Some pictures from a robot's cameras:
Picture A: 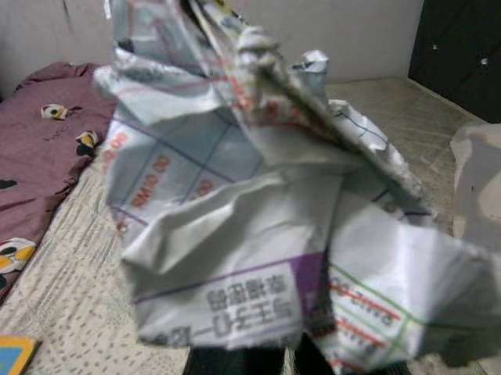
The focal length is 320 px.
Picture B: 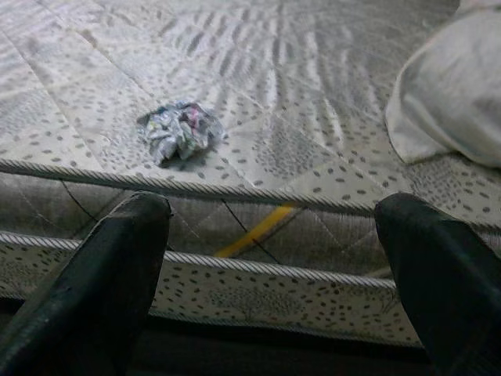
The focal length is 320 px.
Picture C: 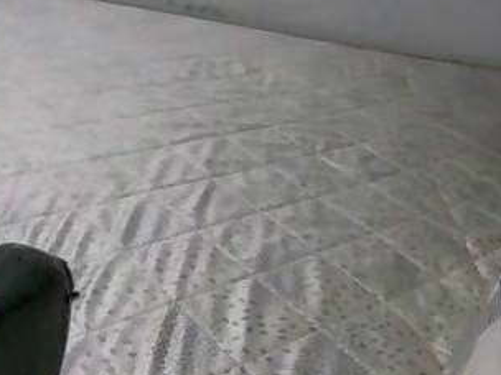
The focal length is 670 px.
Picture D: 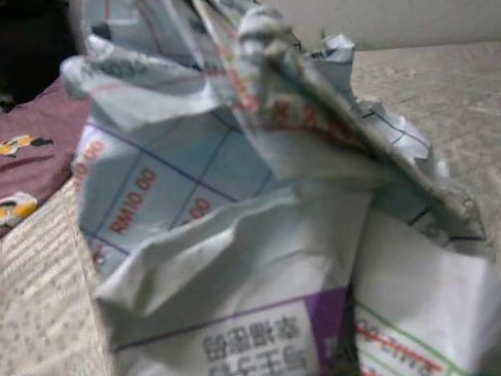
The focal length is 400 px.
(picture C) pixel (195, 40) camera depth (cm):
129
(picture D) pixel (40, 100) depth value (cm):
117
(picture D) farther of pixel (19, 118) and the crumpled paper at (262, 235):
pixel (19, 118)
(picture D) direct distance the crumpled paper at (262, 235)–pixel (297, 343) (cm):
2
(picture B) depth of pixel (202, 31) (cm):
58
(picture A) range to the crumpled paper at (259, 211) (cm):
6
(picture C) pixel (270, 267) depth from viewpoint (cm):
72
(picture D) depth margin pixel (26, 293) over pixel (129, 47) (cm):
40
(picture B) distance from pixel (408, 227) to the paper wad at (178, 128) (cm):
26
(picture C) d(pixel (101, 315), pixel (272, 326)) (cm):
16
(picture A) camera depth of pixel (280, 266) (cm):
6
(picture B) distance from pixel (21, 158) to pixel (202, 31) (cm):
40
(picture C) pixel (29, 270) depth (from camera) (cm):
8
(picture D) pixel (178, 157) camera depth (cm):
7
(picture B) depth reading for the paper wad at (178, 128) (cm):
31
